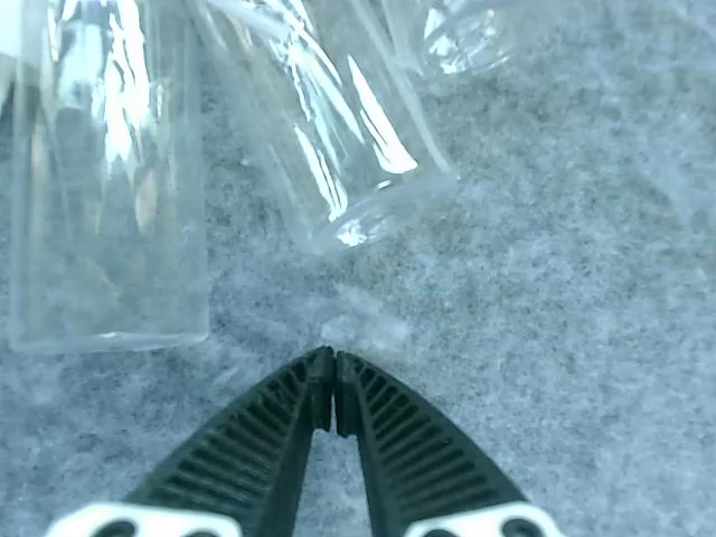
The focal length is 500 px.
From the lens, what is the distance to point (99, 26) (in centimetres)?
15.1

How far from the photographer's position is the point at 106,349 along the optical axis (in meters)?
0.139

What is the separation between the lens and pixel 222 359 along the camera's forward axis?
0.137m

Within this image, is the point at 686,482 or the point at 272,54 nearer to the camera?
the point at 686,482

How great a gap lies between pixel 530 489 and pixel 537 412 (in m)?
0.019

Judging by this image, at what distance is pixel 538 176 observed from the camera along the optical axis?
140 millimetres

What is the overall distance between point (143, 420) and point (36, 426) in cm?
3.0

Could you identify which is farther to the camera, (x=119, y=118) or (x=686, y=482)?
(x=119, y=118)

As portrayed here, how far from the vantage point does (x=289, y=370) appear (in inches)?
4.52

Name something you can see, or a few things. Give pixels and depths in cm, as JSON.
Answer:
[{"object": "slim bottle", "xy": [324, 124], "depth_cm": 14.3}]

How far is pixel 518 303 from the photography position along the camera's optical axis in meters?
0.135

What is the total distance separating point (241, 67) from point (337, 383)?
0.313 ft

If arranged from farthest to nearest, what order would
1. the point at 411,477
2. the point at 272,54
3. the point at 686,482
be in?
1. the point at 272,54
2. the point at 686,482
3. the point at 411,477

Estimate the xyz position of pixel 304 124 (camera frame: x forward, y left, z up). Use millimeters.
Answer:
(145, 19, 42)

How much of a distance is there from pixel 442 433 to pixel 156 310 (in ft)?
0.287

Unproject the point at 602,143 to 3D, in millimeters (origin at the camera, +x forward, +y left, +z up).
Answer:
(140, -64, 35)

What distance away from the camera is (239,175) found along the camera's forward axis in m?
0.144

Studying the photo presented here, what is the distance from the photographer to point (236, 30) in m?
0.148
